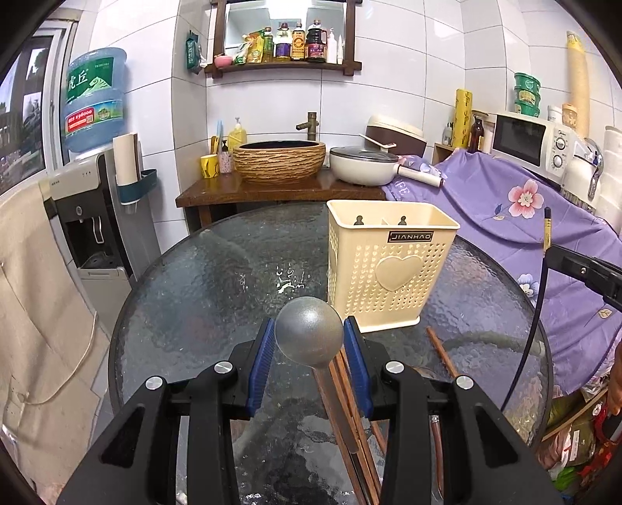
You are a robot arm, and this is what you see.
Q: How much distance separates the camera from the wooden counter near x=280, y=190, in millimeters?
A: approximately 811 millimeters
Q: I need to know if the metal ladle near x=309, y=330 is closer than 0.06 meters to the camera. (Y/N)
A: N
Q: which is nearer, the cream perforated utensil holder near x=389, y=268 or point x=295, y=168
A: the cream perforated utensil holder near x=389, y=268
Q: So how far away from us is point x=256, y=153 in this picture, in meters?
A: approximately 0.765 meters
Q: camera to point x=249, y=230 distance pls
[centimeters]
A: approximately 54.3 centimeters
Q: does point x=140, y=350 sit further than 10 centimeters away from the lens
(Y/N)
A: Y
